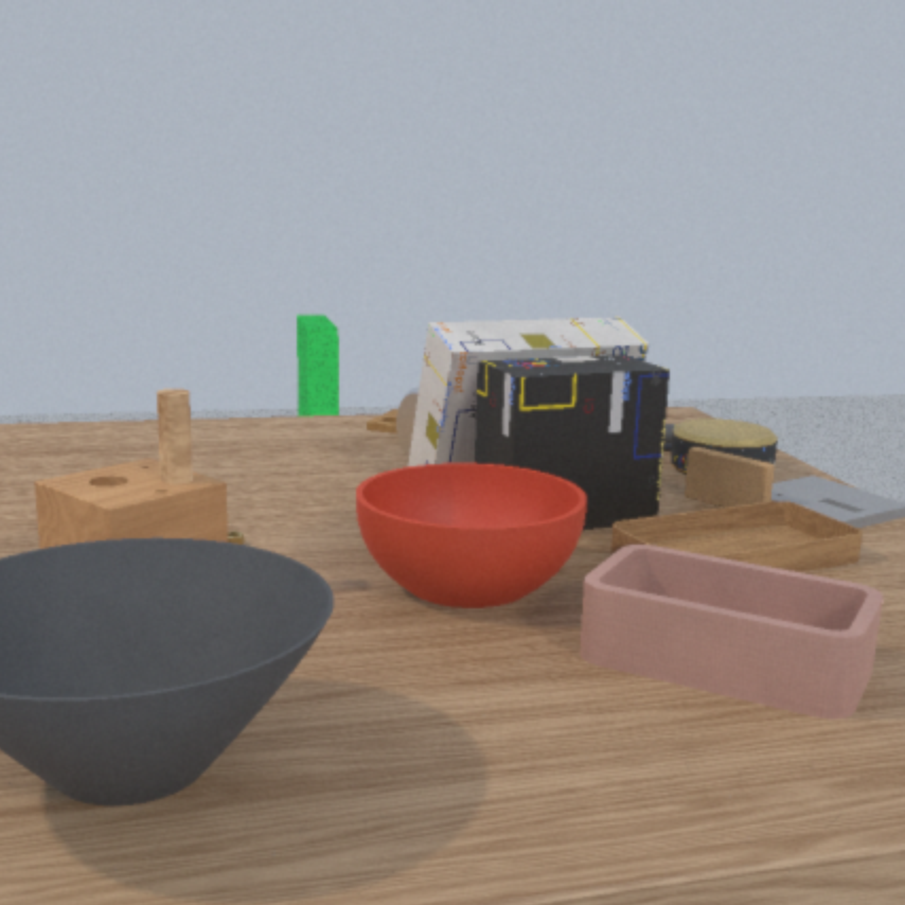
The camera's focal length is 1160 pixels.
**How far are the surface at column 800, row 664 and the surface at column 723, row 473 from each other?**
0.33 m.

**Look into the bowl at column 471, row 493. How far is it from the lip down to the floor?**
0.05 m.

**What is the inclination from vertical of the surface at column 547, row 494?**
6 degrees.

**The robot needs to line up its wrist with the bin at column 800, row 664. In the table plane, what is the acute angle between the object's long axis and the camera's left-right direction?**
29 degrees.

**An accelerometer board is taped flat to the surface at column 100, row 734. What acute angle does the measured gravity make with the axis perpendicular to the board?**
55 degrees.

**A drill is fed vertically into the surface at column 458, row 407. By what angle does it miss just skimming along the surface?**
18 degrees.

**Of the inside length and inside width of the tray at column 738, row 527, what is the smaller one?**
0.08 m.

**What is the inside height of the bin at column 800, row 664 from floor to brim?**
0.03 m.

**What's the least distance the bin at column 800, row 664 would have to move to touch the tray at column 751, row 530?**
0.05 m.

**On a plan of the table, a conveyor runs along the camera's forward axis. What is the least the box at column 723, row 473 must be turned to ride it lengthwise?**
45 degrees.

